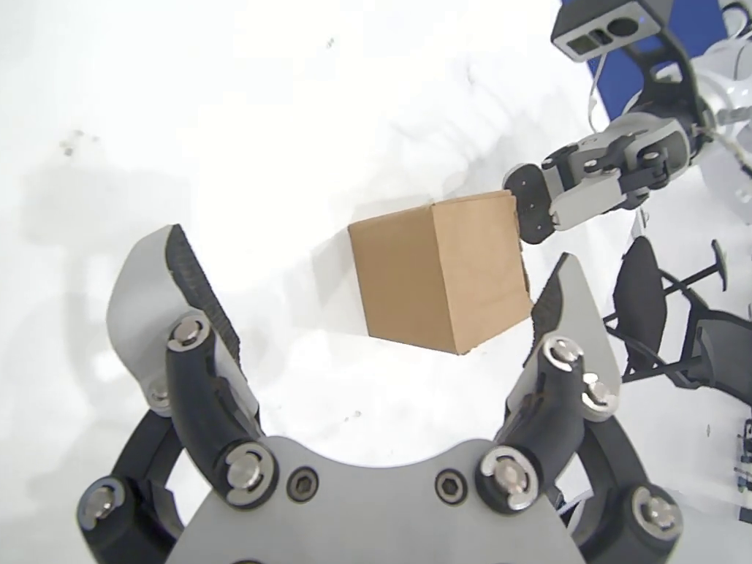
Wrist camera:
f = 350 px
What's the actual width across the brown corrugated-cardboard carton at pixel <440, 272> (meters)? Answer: 0.106m
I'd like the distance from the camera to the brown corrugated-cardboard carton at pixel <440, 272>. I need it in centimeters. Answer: 18.3cm
